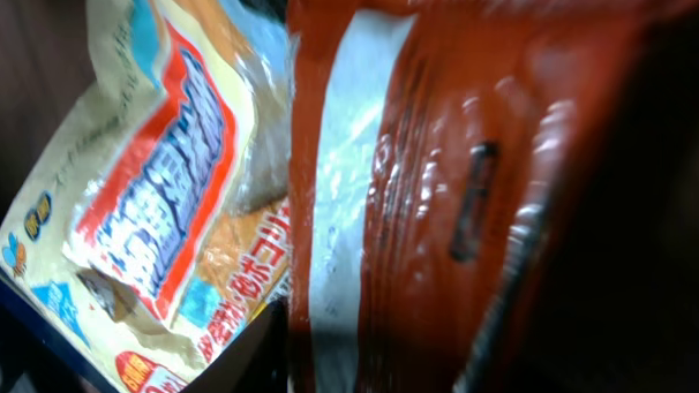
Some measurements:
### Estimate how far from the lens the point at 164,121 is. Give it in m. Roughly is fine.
0.10 metres

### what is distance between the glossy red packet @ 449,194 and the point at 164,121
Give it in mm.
80 millimetres

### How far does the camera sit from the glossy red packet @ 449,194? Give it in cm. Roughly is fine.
7 centimetres

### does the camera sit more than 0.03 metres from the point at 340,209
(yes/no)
yes

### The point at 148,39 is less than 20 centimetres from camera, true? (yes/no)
yes

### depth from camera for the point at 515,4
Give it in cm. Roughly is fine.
7 centimetres

